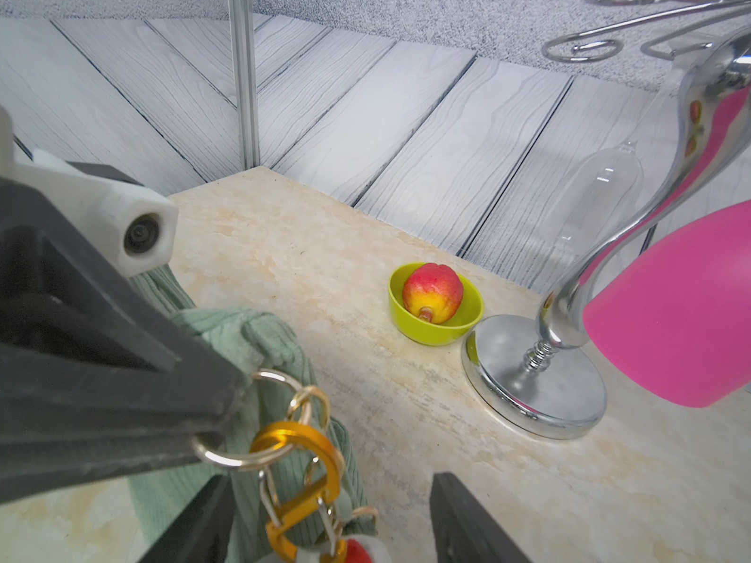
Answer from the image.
Operator: Is the red-yellow fruit near column 432, row 290 over 4 cm wide?
Robot: Yes.
Operator: Down or up in the picture: which way must the chrome stand near column 545, row 391 go to end up at the red-yellow fruit near column 432, row 290?
Robot: up
Operator: Is the red-yellow fruit near column 432, row 290 to the left or right of the chrome stand near column 545, row 391 in the image?
Robot: left
